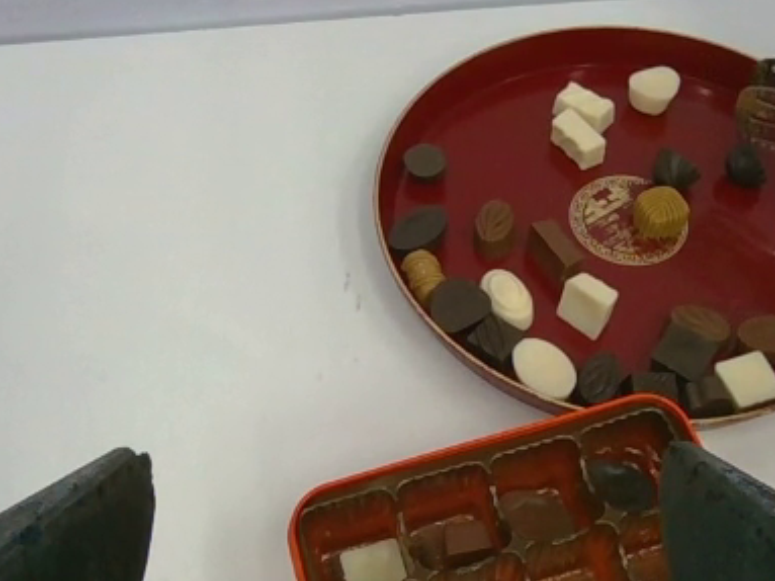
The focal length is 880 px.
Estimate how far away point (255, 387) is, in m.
0.467
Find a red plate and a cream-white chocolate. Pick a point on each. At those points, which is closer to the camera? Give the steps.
Red plate: pixel (474, 116), depth ~ 57.2 cm
Cream-white chocolate: pixel (510, 298), depth ~ 47.9 cm
Depths: 47.9 < 57.2
Answer: cream-white chocolate
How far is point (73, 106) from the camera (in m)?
0.583
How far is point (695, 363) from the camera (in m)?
0.450
